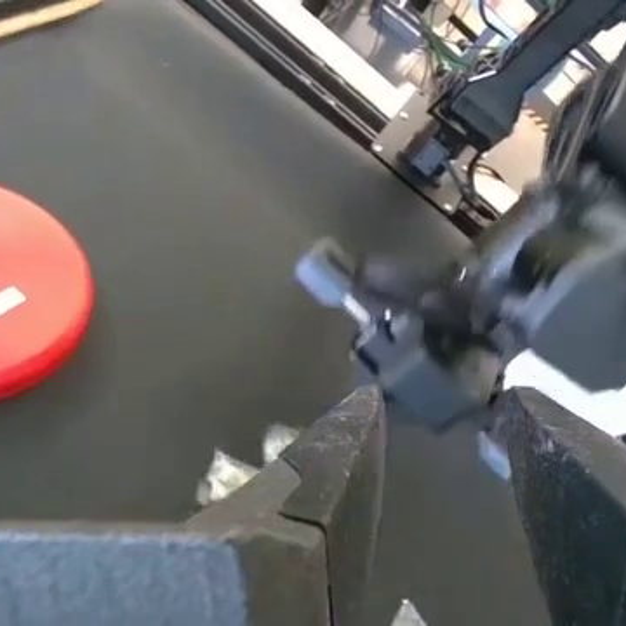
| distance camera to the small white tag near (7, 298) | 32.7 cm |
| left or right the small white tag near (7, 298) | left |
